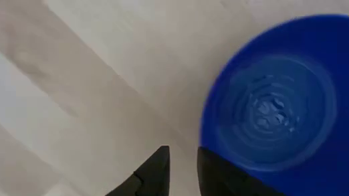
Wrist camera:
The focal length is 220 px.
- Check whether the end effector's approach axis comes within 4.3 cm of the dark blue bowl at 284,106. (Y/N)
- N
